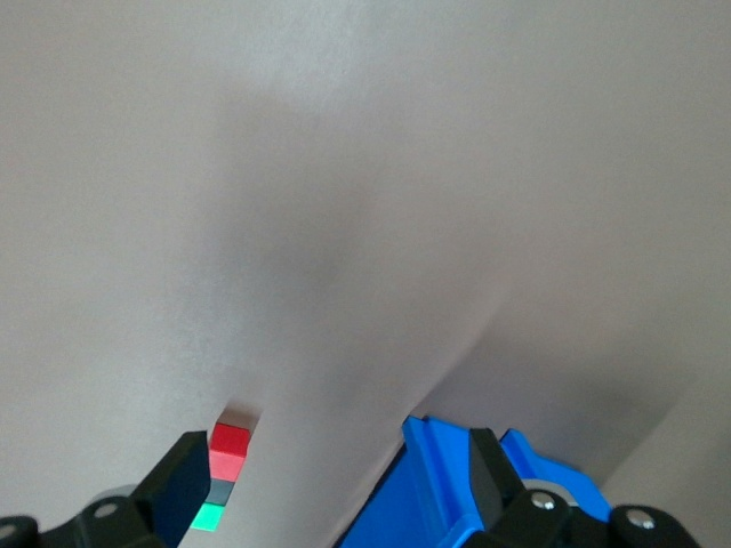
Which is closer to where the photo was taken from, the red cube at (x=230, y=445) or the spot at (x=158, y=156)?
spot at (x=158, y=156)
